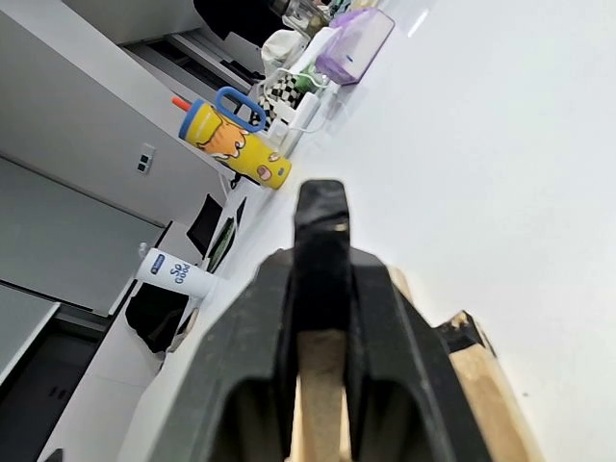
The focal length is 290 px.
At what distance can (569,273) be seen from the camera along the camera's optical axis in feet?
0.341

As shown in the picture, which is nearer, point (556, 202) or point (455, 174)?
point (556, 202)

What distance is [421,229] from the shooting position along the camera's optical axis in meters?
0.182

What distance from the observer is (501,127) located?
164 millimetres

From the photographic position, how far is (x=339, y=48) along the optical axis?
17.14 inches

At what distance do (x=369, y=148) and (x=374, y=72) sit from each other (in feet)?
0.584

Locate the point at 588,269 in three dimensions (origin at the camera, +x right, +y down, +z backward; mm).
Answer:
(94, 9, -100)

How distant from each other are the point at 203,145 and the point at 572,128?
1.788ft

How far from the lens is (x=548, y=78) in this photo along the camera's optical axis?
151 mm

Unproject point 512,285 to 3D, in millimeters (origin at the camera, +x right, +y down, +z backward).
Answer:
(81, 17, -119)

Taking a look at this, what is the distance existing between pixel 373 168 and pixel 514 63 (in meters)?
0.124

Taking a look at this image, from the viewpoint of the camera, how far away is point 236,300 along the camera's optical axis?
2.85 inches

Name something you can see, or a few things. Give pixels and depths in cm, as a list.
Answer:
- crossbar (320,361): 7.9 cm

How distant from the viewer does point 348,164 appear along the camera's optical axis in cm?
33.4

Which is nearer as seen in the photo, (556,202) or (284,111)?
(556,202)

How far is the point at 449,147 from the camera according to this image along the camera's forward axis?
0.194 meters

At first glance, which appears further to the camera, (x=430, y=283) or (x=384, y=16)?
(x=384, y=16)

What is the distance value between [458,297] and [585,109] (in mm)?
100
